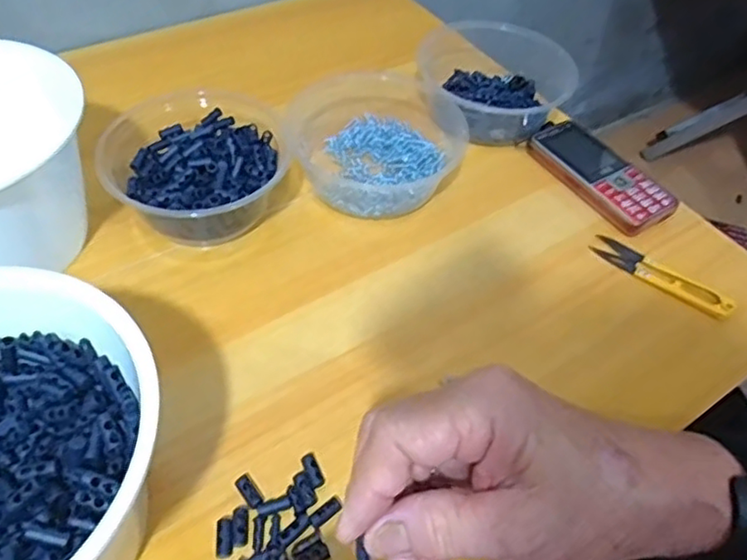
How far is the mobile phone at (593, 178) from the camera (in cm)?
54.4
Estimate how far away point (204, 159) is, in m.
0.465
